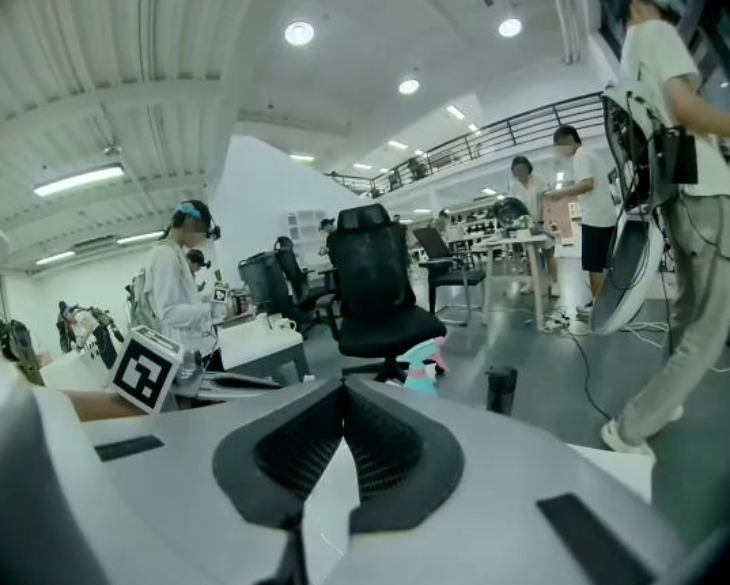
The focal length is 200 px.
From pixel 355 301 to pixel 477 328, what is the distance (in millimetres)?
1216

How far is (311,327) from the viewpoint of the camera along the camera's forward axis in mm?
2513

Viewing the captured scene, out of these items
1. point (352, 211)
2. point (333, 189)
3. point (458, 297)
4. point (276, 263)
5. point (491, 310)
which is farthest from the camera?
point (333, 189)

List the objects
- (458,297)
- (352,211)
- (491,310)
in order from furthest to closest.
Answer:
(458,297) → (491,310) → (352,211)

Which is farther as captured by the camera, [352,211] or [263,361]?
[352,211]

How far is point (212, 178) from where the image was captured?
2.187 metres

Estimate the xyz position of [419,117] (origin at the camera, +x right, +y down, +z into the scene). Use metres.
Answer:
(1.791, -5.313, 5.070)

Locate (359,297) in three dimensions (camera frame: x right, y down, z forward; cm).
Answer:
(-3.3, 3.0, 128.7)

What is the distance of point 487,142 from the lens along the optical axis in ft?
13.517

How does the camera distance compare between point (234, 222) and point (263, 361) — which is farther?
point (234, 222)

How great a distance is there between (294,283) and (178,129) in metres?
2.133

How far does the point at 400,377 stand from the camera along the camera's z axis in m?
1.105

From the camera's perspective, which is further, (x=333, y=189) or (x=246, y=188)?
(x=333, y=189)

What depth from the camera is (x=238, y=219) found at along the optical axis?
2.654 m

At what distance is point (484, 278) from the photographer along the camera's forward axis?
1.817 m

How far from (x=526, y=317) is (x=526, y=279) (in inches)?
17.46

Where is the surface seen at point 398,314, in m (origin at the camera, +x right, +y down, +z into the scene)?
(0.195, 0.129, 1.181)

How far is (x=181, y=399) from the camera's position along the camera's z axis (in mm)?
146

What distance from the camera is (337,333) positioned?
111.1 cm

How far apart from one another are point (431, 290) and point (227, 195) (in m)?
3.101

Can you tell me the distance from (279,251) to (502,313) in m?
2.356

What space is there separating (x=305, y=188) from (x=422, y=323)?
12.468 feet

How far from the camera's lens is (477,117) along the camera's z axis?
434.9cm
